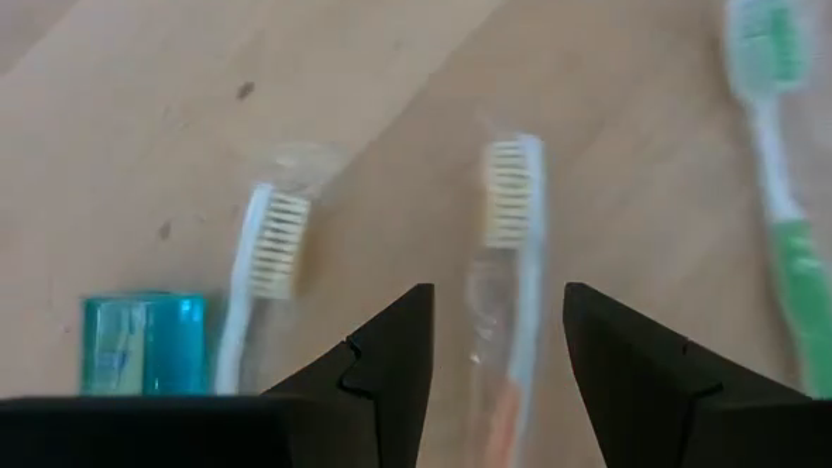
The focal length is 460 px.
> How would the gripper need to translate, in its own coordinates, for its tips to touch the blue tube at pixel <143, 341> (centimetres)? No need to be exact.
9 cm to the left; 1 cm down; 0 cm back
> Left/right offset of the green toothbrush at pixel <788, 229> with respect to the end effector (centimetres)? No need to be exact.
8 cm to the right
> Lining up with the white-handled toothbrush at pixel <270, 265> — what's the left/right and up/down move for the gripper (centimetres)? No need to be exact.
6 cm to the left; 0 cm up
> How far forward must the end effector still travel before its fingertips come level with the green toothbrush at pixel <788, 229> (centimetres)? No need to be exact.
2 cm
> Hey, is the hand aimed at the orange handle at pixel <505, 423> to within about 2 cm? Reply YES or NO.
NO
